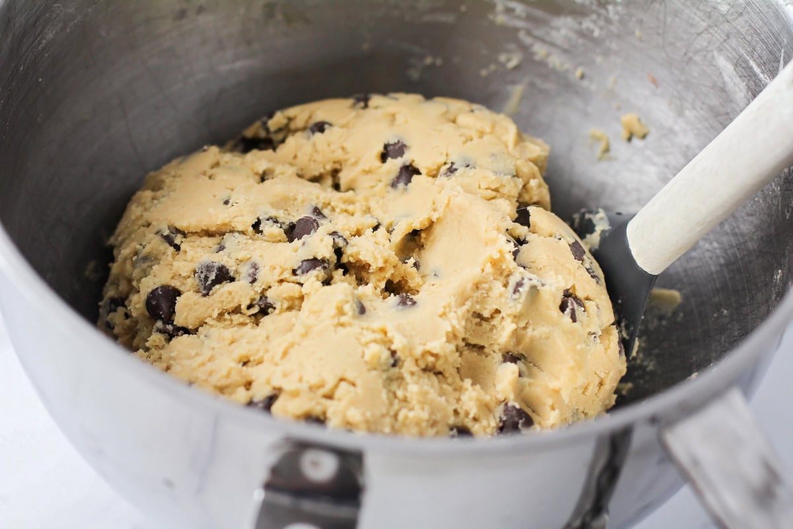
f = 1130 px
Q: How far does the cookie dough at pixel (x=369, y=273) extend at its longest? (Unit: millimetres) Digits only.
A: 155
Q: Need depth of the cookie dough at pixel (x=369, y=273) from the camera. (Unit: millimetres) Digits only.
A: 348
